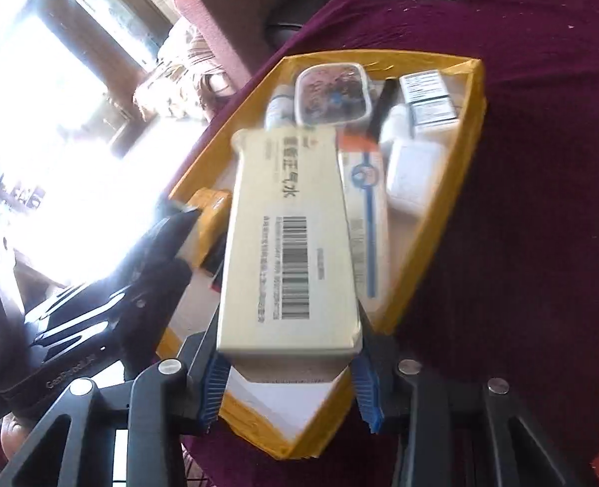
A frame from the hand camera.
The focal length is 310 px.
From pixel <200, 71>, how far is the cream medicine box at pixel <289, 244>? Answer in millimetres.
roughly 1668 mm
How far into the scene is the cream medicine box at pixel <289, 244>, counting from the camera? Answer in millimetres.
Depth: 107 mm.
Now find how far pixel <501, 115> is from pixel <98, 181>. Answer in millimetres.
3206 mm
Order pixel <354, 222> and pixel <98, 181> by distance to the camera: which is closest?
It's pixel <354, 222>.
How much distance separates the camera from pixel <518, 343>? Answer in millimetres.
It's about 138 mm away.
